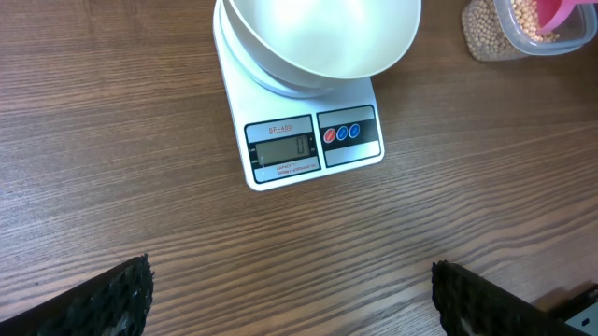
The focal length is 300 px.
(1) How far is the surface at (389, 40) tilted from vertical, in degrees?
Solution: 15
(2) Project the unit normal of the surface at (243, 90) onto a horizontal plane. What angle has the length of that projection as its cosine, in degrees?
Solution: 84
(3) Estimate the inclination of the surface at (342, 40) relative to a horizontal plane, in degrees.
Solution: 3
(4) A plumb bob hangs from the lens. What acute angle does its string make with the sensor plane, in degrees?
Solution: 70
